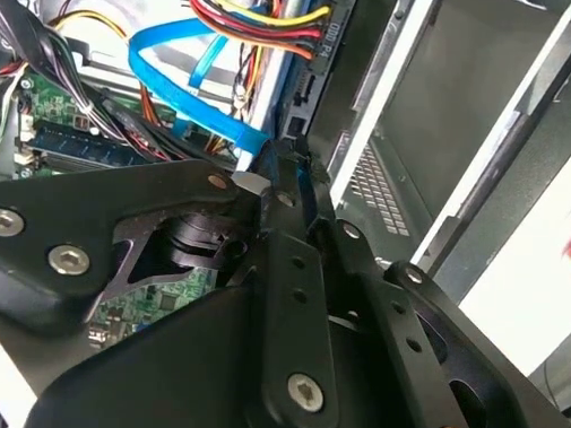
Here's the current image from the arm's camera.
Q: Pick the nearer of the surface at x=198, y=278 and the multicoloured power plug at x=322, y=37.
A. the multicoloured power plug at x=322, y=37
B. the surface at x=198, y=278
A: A
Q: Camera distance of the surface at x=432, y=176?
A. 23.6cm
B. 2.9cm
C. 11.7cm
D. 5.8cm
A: A
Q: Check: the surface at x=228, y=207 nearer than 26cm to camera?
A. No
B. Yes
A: B
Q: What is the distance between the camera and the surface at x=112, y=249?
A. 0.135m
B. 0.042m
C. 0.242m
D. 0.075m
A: D
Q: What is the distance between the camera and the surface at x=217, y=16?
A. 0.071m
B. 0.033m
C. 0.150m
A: C
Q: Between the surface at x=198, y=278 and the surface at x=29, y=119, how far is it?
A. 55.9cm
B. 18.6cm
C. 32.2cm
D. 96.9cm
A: B
